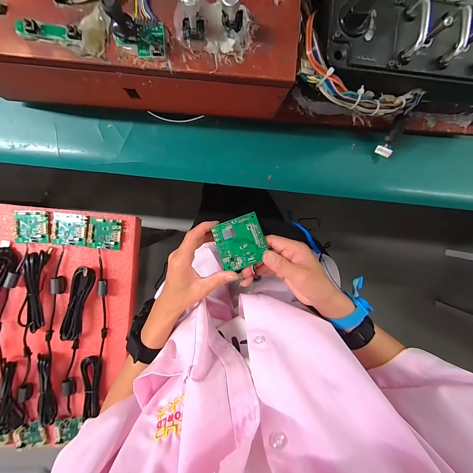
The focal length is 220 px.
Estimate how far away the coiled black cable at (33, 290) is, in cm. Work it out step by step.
Opposite edges: (41, 250), (33, 332)
Actual span ≈ 15.2 cm
Span in the image = sqrt((41 - 33)^2 + (332 - 250)^2) = 82 px
Depth = focal length * actual span / span in the image = 220 * 15.2 / 82 = 40.8 cm
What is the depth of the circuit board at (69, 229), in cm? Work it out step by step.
Opposite edges: (51, 229), (86, 229)
Actual span ≈ 6.7 cm
Span in the image = 86 - 51 = 35 px
Depth = focal length * actual span / span in the image = 220 * 6.7 / 35 = 42.1 cm
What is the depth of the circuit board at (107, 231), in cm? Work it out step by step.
Opposite edges: (87, 233), (122, 233)
Actual span ≈ 6.6 cm
Span in the image = 122 - 87 = 35 px
Depth = focal length * actual span / span in the image = 220 * 6.6 / 35 = 41.5 cm
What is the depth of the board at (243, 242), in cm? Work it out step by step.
Opposite edges: (232, 219), (249, 266)
Actual span ≈ 6.1 cm
Span in the image = sqrt((249 - 232)^2 + (266 - 219)^2) = 50 px
Depth = focal length * actual span / span in the image = 220 * 6.1 / 50 = 26.8 cm
